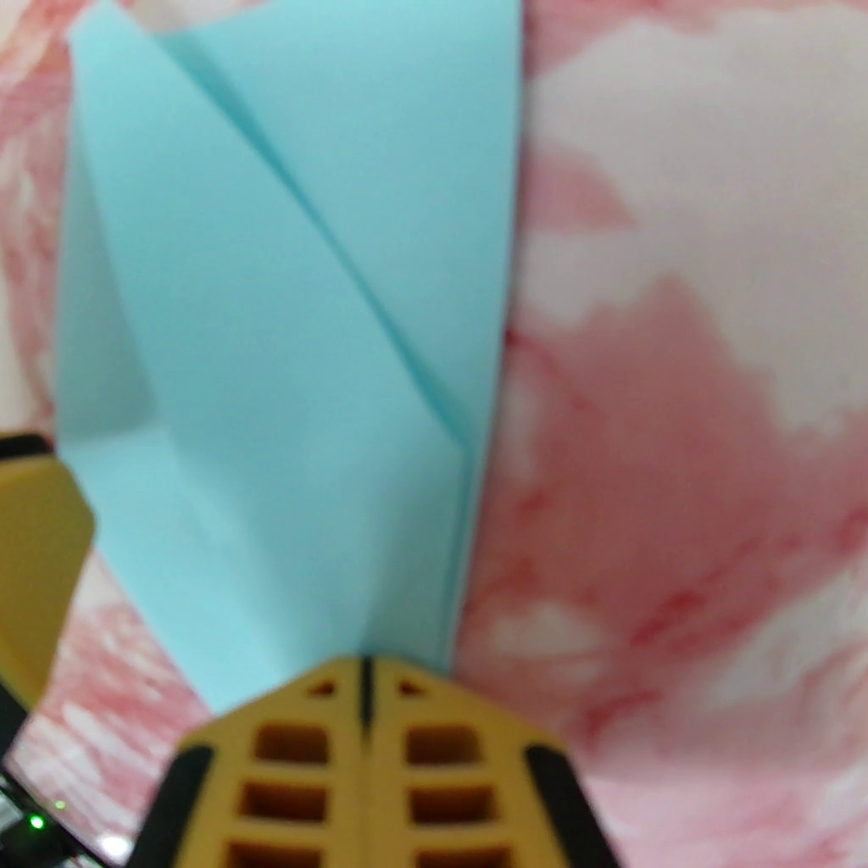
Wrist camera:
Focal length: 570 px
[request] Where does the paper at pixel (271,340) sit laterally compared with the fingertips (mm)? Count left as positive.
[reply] 18
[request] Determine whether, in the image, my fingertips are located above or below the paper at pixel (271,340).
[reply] below
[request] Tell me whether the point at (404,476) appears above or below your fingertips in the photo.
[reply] above
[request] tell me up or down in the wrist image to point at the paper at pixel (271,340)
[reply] up
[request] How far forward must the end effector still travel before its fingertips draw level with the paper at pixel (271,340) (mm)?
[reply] 23
